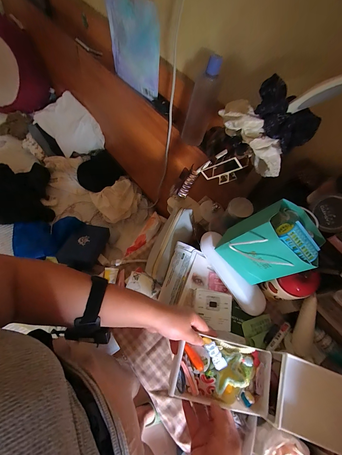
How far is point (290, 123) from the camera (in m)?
0.32
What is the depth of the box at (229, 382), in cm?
37.7
